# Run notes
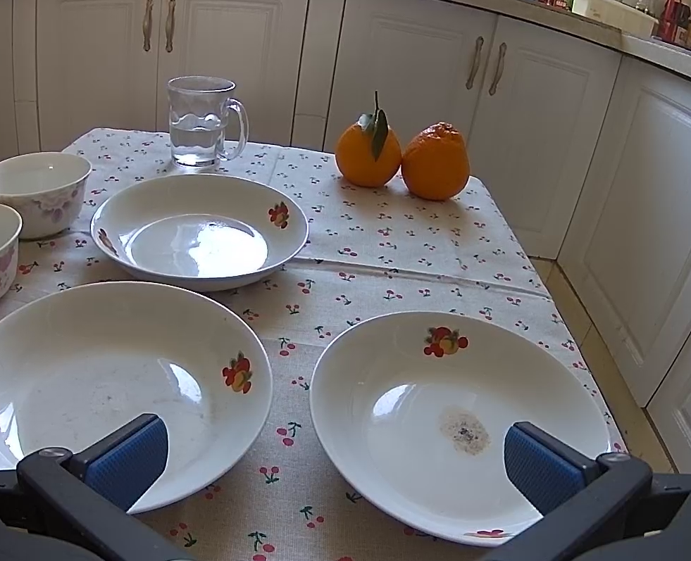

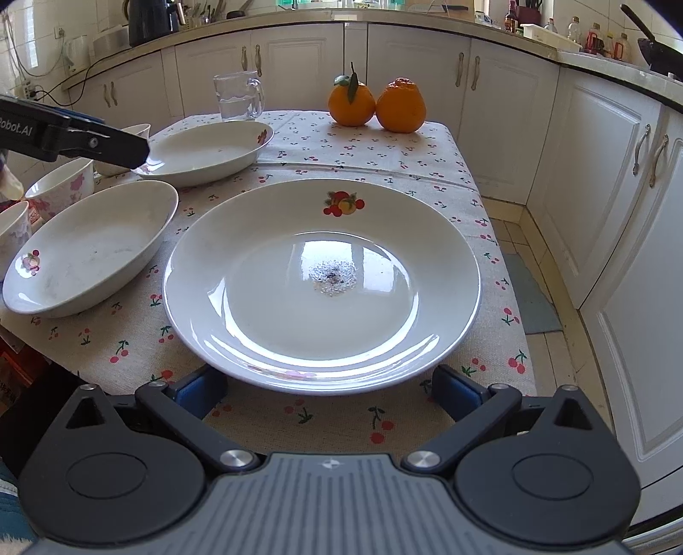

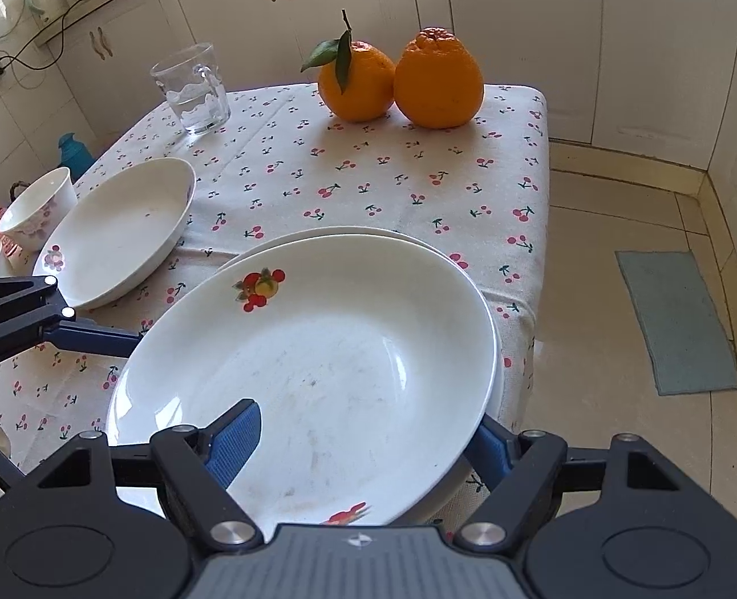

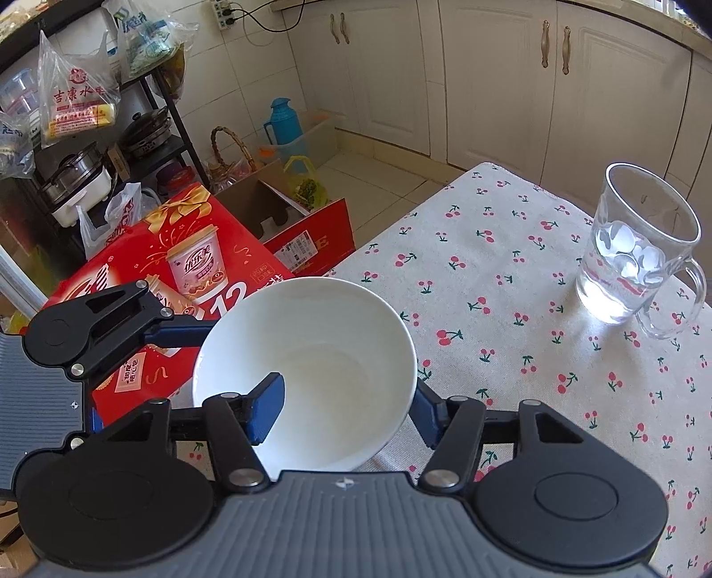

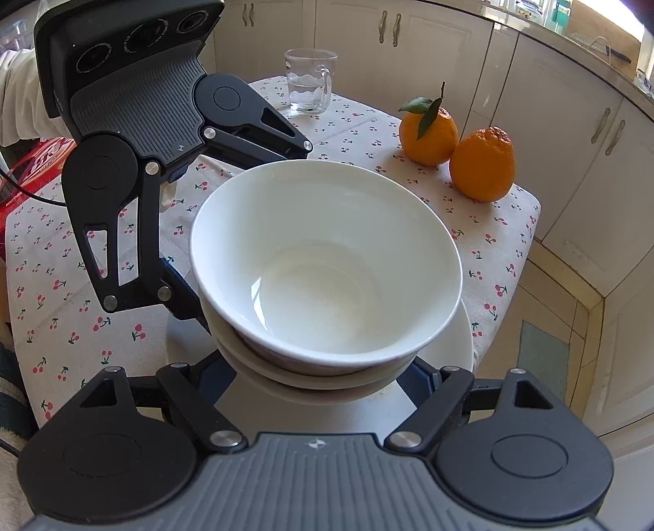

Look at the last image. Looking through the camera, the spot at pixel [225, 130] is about 16.2 centimeters away.
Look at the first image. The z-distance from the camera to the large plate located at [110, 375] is 29.5 centimeters.
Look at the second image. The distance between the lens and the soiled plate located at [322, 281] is 20.3 centimeters.
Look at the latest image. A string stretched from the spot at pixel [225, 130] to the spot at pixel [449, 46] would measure 103.7 centimeters.
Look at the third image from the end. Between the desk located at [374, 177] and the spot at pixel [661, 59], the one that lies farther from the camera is the spot at pixel [661, 59].
